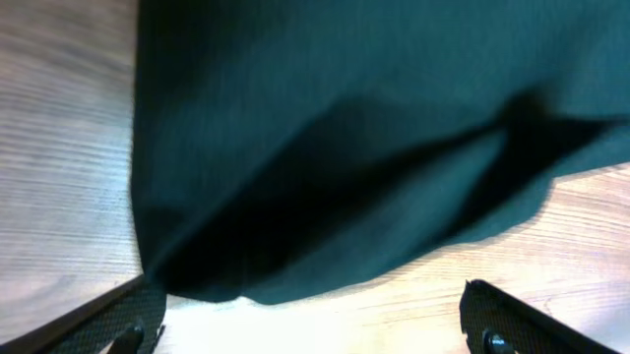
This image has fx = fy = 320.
(1) Before grasping the black fabric seen at [361, 128], should you move the gripper right? Write 1 for yes and 0 for no.
Solution: 1
(2) How far forward must the end effector still travel before its fingertips come level with the black fabric seen at [361, 128]? Answer in a sentence.
Solution: For the fingertips to be even with the black fabric seen at [361, 128], the arm must advance 5.7 cm.
